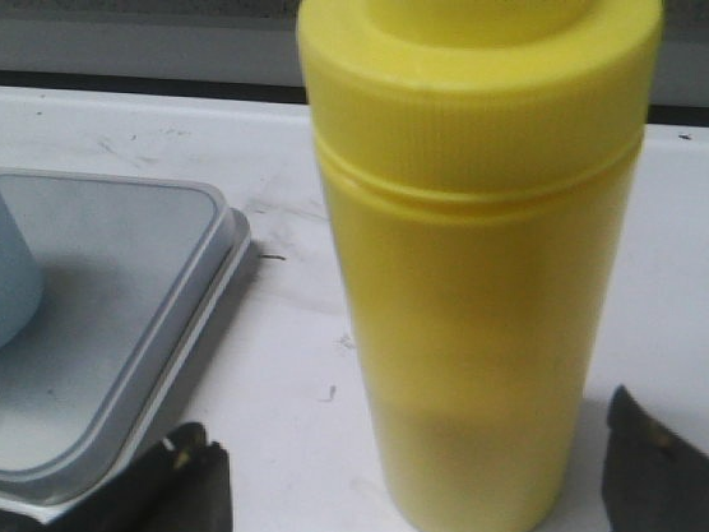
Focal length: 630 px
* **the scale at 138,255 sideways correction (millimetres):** left 111
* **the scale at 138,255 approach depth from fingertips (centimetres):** 15
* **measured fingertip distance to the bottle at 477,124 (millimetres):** 62
